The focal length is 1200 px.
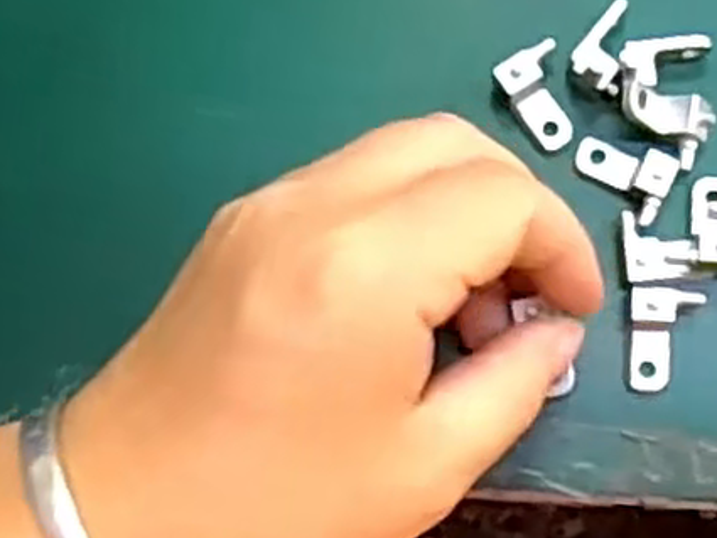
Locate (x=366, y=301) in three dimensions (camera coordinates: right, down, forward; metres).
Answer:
(0.002, 0.006, 0.214)

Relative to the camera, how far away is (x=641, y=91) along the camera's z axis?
27.7cm

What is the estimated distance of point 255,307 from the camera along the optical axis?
21.7cm

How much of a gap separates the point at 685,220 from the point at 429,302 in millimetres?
90

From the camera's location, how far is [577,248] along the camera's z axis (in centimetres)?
24.9

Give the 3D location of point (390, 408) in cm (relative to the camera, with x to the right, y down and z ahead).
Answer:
(0.6, 2.6, 22.3)

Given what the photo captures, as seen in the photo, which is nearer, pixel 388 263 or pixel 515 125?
pixel 388 263

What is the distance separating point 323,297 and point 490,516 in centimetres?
61.3

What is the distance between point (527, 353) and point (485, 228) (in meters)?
0.04

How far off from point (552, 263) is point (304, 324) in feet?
0.20

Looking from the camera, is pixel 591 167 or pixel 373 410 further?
pixel 591 167

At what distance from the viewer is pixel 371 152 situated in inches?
9.36

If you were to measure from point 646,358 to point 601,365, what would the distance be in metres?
0.01

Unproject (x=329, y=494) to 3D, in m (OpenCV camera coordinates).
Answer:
(-0.005, 0.041, 0.221)

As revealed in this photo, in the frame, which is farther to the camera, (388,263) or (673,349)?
(673,349)

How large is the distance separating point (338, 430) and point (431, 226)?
41 millimetres

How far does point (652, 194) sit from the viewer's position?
0.912ft

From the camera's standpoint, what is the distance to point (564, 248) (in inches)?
9.67

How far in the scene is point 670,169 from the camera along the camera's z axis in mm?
278

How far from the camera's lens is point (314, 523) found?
0.22 meters

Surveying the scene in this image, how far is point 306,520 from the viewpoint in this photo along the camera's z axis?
222 millimetres
